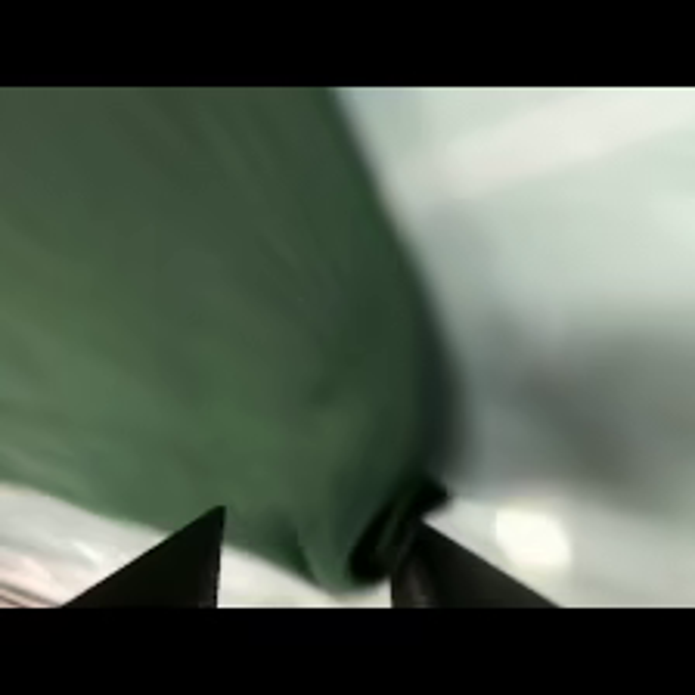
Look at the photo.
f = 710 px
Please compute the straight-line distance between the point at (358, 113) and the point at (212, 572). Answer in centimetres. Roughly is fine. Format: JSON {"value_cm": 11}
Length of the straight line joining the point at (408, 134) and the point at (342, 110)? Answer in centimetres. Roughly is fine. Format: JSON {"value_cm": 1}
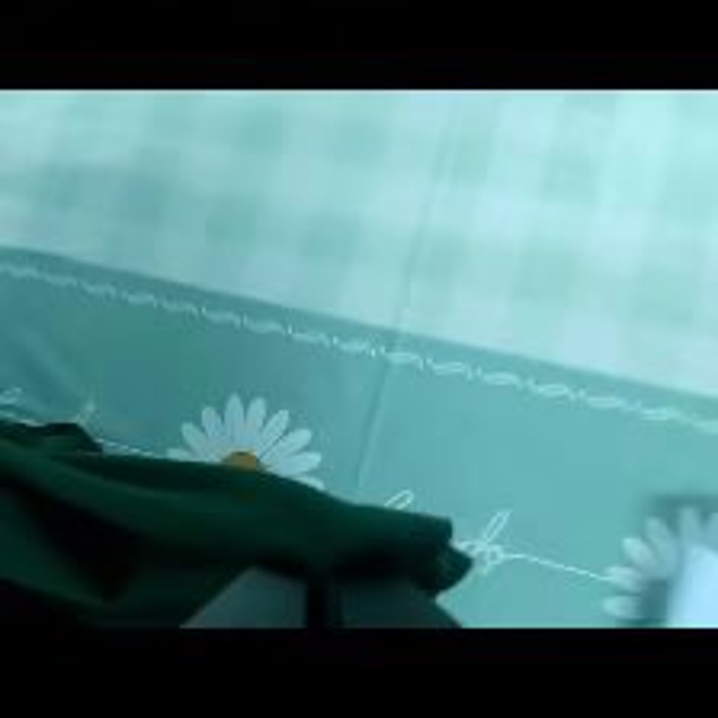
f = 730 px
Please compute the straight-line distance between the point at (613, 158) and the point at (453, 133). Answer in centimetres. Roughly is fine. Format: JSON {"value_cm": 12}
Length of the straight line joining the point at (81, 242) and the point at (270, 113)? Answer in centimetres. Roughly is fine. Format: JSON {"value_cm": 19}
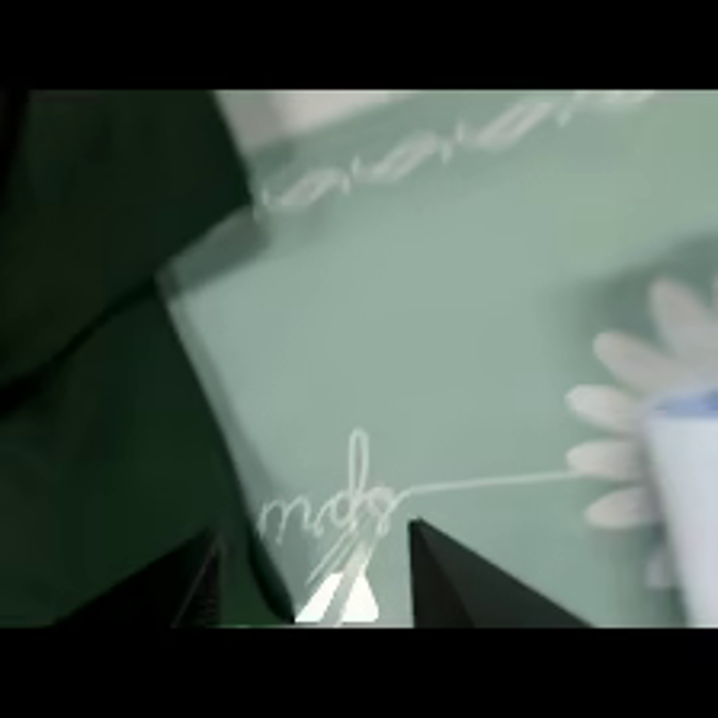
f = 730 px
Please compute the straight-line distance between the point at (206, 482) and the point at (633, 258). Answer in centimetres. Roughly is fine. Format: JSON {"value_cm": 20}
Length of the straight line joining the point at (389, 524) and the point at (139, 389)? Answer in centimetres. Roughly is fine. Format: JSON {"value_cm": 13}
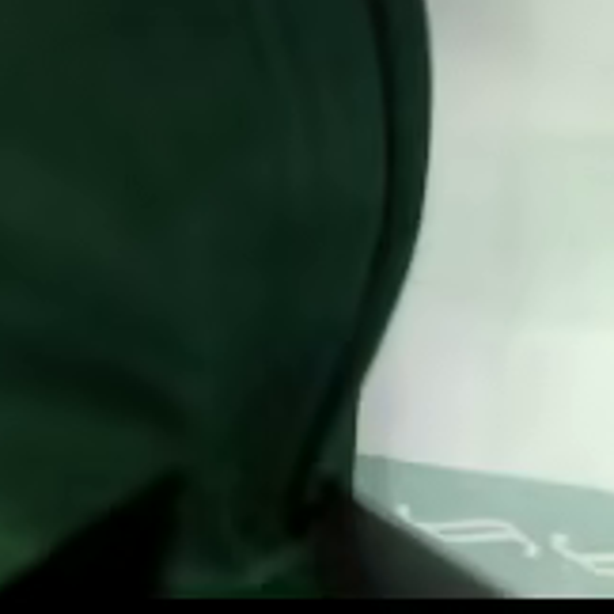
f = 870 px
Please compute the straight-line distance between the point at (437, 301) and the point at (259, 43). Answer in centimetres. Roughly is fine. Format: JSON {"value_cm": 7}
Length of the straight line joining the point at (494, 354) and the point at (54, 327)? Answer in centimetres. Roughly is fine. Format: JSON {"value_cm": 12}
